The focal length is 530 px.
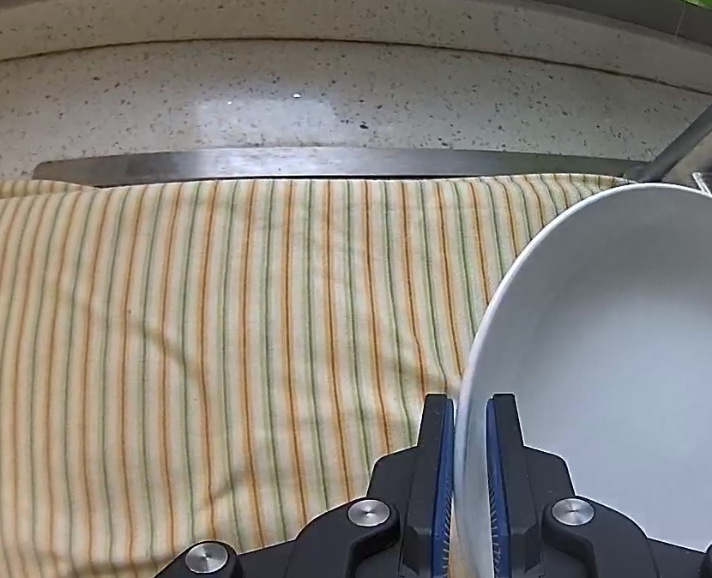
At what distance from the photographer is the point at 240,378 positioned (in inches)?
8.50

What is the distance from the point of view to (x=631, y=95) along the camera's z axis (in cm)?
36.7

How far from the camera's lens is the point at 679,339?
16.0cm

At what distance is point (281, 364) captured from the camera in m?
0.22

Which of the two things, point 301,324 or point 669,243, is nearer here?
point 669,243

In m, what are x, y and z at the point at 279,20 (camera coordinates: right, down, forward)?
(-0.058, -0.175, 0.316)

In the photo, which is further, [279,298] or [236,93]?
[236,93]

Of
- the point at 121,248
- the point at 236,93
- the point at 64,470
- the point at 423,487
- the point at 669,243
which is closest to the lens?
the point at 423,487

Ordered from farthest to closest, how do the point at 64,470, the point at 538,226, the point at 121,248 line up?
the point at 538,226 → the point at 121,248 → the point at 64,470

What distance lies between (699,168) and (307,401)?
0.837 feet

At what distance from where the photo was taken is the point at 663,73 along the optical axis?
36.9 centimetres

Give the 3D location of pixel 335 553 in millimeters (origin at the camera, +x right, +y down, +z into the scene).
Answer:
(-5, 40, 72)

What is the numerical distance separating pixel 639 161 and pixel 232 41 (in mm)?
305

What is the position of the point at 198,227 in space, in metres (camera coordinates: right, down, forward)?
(-0.075, -0.028, 0.241)

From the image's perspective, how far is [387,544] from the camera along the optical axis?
7.7 centimetres

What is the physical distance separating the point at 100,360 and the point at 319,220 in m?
0.12

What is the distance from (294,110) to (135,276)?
0.15m

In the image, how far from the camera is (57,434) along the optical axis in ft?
0.64

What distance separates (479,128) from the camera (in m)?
0.33

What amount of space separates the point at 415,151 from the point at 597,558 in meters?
0.28

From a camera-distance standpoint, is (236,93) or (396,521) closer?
(396,521)

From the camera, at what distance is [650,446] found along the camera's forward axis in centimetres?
14.8

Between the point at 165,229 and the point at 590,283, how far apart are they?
0.19 m
